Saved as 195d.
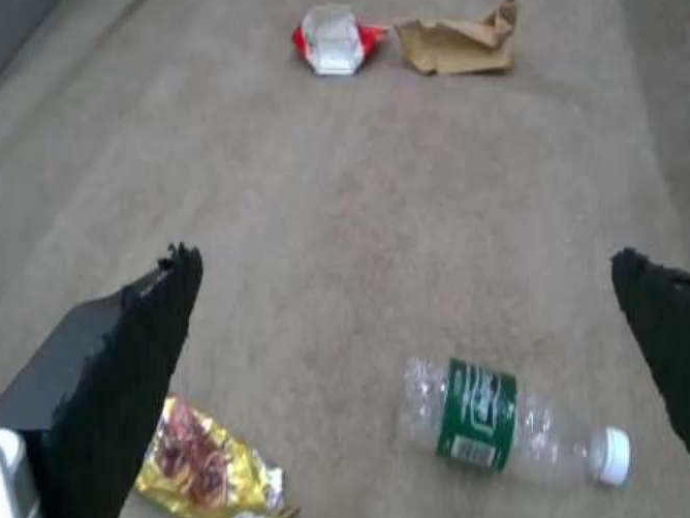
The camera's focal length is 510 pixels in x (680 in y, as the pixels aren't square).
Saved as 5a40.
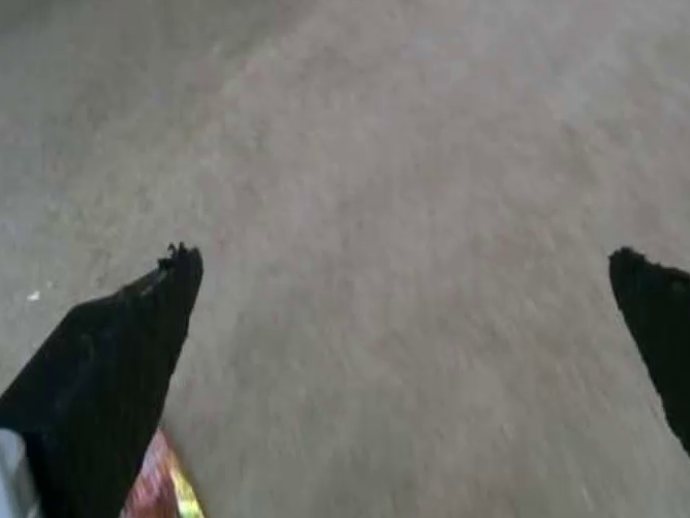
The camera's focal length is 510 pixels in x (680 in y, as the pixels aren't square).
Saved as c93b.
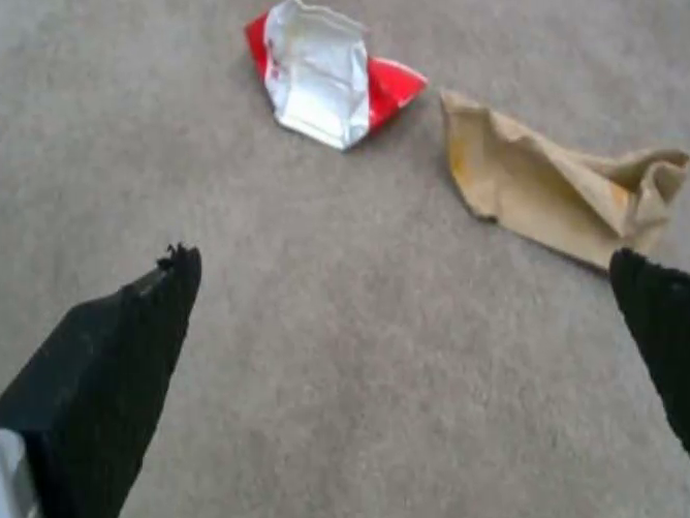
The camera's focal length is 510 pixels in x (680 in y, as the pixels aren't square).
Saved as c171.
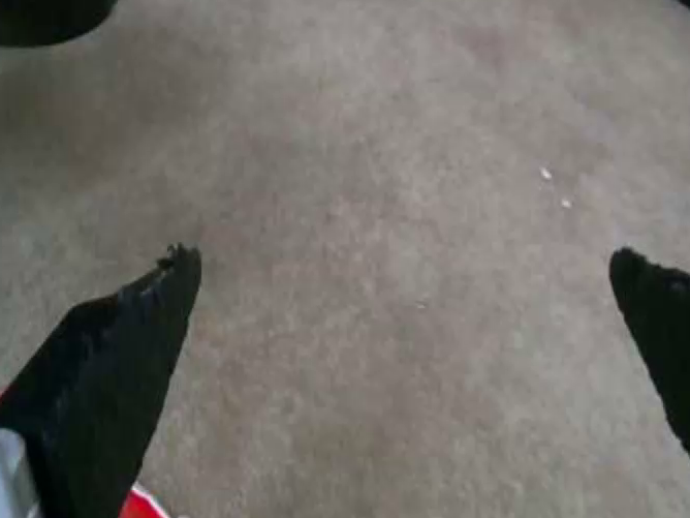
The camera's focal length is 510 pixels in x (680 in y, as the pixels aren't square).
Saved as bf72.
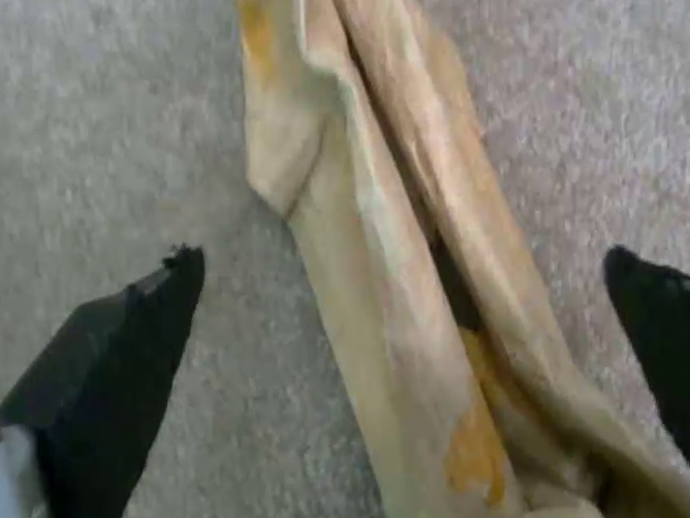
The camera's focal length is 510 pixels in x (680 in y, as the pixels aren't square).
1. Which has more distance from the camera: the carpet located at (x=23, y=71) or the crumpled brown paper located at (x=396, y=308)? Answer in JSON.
{"answer": "carpet"}
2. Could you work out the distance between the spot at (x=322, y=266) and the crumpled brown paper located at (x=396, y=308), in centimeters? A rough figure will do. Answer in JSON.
{"answer_cm": 4}
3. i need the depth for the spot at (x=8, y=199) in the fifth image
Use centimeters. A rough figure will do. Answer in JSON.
{"answer_cm": 16}
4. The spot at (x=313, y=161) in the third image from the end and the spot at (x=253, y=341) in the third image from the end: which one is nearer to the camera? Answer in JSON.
{"answer": "spot at (x=253, y=341) in the third image from the end"}
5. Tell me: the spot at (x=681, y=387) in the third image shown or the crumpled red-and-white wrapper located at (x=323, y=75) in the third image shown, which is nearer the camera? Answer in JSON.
{"answer": "spot at (x=681, y=387) in the third image shown"}
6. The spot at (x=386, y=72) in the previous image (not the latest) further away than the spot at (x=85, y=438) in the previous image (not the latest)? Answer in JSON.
{"answer": true}
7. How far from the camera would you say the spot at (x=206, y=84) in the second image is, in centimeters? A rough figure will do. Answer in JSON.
{"answer_cm": 37}
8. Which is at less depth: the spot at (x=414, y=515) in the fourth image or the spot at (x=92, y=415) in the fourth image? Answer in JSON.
{"answer": "spot at (x=92, y=415) in the fourth image"}
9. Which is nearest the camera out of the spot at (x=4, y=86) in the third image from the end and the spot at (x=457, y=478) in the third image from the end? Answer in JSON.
{"answer": "spot at (x=457, y=478) in the third image from the end"}
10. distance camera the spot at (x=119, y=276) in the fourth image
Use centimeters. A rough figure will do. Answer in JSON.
{"answer_cm": 31}
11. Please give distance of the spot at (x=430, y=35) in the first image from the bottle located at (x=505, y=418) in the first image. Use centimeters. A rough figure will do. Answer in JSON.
{"answer_cm": 52}
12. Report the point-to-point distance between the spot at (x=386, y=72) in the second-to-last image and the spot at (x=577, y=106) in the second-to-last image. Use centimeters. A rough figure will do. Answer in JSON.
{"answer_cm": 21}
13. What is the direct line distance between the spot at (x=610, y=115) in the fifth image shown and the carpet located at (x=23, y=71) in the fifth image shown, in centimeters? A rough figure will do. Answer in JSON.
{"answer_cm": 20}
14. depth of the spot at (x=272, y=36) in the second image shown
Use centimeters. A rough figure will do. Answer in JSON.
{"answer_cm": 39}
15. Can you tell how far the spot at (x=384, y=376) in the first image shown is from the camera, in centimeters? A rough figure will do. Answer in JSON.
{"answer_cm": 48}
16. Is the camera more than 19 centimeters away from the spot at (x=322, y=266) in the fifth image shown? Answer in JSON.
{"answer": false}
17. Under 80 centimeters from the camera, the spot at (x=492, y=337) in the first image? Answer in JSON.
{"answer": true}
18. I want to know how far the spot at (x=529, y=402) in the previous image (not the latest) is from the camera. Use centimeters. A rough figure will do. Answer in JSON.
{"answer_cm": 32}
